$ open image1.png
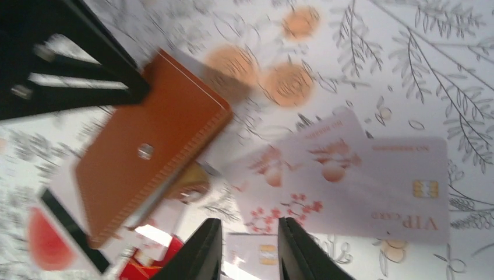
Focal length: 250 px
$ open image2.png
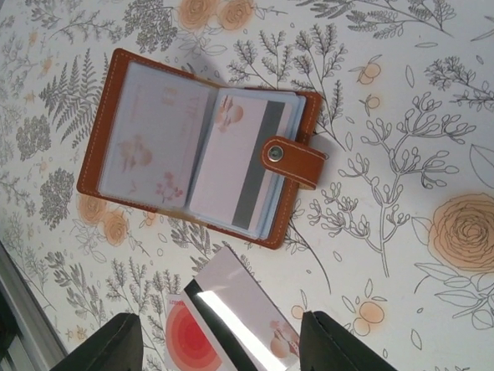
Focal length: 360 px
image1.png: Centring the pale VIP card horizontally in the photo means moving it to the left.
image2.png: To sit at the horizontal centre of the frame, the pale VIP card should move right.
